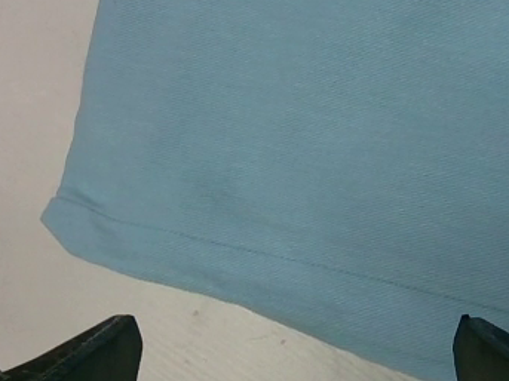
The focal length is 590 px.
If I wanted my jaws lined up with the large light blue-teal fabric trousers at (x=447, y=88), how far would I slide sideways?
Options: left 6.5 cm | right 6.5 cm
right 6.5 cm
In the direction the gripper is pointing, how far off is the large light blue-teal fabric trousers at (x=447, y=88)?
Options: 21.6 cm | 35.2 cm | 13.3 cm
13.3 cm
